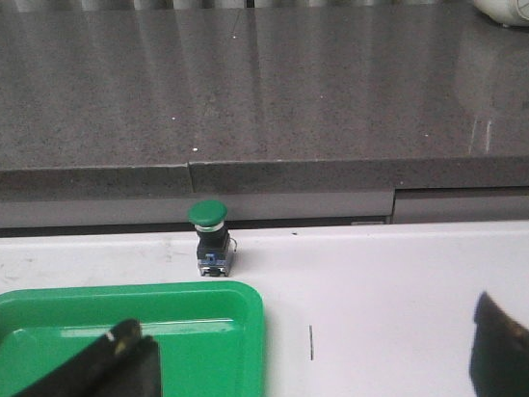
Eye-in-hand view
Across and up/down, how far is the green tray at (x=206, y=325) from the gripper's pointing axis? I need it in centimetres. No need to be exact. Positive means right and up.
-9, -18

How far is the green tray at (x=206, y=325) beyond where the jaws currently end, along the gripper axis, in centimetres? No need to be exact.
29

